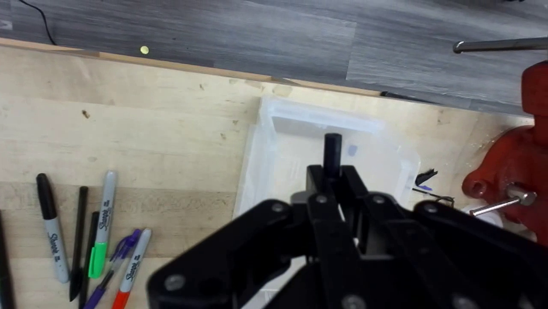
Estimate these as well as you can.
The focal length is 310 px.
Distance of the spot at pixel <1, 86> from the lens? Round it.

~30cm

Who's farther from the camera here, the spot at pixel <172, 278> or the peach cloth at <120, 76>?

Not in view

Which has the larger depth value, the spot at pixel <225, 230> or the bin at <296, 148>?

The bin at <296, 148>

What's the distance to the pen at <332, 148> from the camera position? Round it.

~17cm

